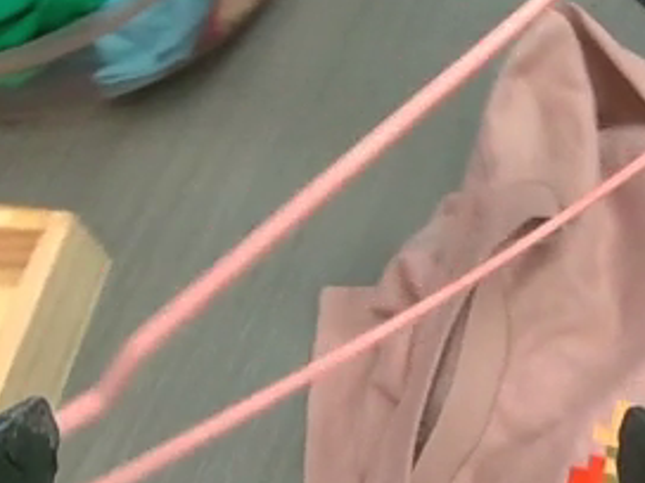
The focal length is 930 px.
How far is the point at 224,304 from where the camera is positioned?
54.2cm

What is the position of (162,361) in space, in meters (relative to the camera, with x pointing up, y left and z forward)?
(-0.069, 0.091, 0.532)

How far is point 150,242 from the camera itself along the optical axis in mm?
582

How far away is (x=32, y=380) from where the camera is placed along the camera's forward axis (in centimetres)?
50.9

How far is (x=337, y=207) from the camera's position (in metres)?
0.564

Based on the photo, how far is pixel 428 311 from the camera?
0.435 meters

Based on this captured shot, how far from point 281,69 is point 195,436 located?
26.8 cm

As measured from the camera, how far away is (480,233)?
433 millimetres

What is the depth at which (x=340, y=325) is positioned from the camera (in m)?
0.511

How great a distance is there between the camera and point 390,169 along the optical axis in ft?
1.874

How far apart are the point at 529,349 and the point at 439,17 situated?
11.46 inches

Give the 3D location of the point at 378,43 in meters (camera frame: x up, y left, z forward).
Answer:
(0.131, -0.038, 0.633)

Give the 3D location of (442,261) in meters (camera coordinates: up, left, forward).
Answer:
(-0.010, -0.058, 0.449)

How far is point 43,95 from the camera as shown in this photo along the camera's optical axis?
0.652 m

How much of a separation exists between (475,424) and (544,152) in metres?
0.139

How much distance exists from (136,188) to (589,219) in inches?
11.63
